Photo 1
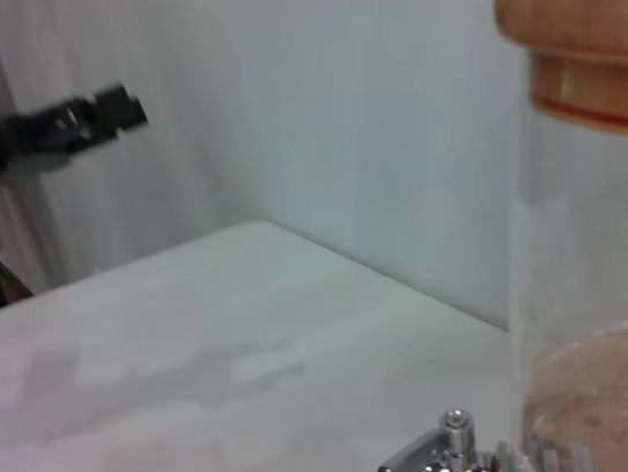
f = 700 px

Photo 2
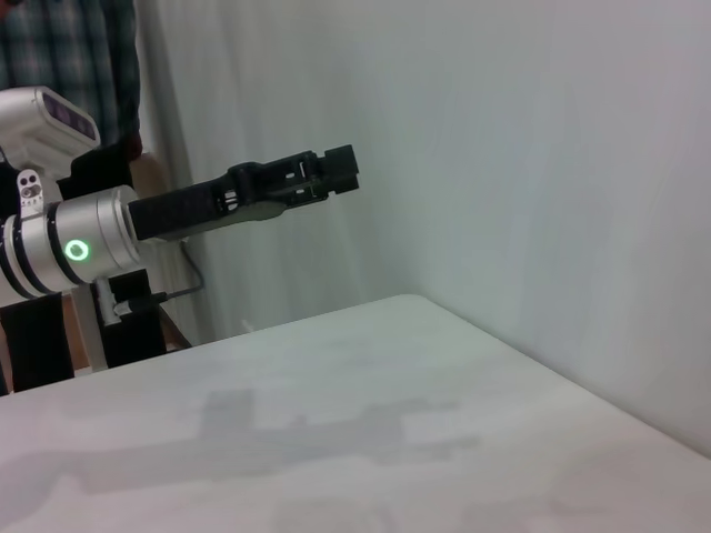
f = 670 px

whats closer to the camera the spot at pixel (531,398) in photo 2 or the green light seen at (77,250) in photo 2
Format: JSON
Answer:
{"value": "green light seen at (77,250) in photo 2"}
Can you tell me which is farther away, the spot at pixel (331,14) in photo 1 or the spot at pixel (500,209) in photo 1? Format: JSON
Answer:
{"value": "spot at pixel (331,14) in photo 1"}
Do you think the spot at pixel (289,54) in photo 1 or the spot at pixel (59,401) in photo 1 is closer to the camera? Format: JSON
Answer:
{"value": "spot at pixel (59,401) in photo 1"}
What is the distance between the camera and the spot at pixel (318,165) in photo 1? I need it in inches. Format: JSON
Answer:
{"value_in": 29}
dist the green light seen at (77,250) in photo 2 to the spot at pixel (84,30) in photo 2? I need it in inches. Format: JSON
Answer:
{"value_in": 43}
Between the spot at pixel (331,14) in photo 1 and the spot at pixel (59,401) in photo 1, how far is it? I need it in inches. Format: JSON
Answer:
{"value_in": 16}
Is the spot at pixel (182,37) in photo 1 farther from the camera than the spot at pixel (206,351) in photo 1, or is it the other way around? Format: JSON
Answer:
{"value": "spot at pixel (182,37) in photo 1"}
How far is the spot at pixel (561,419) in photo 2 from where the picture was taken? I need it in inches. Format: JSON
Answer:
{"value_in": 22}
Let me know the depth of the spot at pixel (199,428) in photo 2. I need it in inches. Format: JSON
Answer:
{"value_in": 24}
